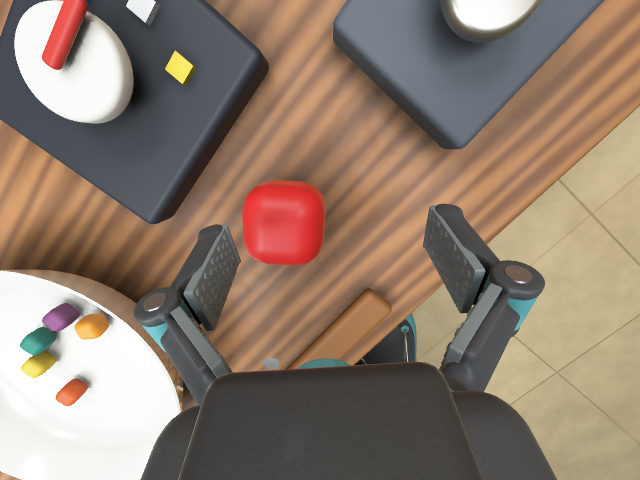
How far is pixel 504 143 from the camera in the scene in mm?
196

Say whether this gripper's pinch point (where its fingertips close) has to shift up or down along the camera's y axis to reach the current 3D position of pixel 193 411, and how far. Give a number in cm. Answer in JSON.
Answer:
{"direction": "down", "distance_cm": 3.7}

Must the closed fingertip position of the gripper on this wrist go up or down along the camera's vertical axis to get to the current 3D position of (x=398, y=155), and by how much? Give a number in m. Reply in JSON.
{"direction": "up", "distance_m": 0.060}

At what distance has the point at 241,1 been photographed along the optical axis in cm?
17.4

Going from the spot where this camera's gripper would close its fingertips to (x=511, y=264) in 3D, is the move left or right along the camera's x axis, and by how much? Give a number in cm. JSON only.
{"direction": "right", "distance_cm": 6.0}

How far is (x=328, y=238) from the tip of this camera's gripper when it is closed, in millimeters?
86

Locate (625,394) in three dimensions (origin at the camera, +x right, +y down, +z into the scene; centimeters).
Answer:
(135.6, 68.6, 119.6)

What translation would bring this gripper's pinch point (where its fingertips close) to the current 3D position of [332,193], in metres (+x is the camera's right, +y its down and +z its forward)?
(0.006, -0.033, 0.075)

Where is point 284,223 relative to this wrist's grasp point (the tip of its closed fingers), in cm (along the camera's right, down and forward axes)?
(-2.6, -0.7, 2.6)

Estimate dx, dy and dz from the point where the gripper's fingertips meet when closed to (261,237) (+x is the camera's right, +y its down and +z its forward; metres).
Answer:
(-0.040, 0.001, 0.030)

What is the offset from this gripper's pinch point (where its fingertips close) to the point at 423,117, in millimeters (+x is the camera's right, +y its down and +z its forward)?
(61, -74, 33)

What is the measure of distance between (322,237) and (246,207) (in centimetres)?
5.2

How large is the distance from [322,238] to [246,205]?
5.3 centimetres

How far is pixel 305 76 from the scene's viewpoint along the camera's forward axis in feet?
0.61

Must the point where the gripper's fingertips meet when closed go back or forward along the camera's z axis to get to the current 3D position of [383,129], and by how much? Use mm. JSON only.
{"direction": "forward", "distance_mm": 59}

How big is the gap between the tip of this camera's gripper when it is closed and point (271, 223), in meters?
0.04

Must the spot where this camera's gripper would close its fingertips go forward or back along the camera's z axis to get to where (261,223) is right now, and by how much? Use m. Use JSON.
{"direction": "forward", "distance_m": 0.027}

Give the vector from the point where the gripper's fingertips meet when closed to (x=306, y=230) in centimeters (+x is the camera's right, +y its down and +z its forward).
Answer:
(-1.2, -0.3, 2.9)

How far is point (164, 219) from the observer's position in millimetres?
202

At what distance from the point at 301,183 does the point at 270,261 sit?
0.06 metres
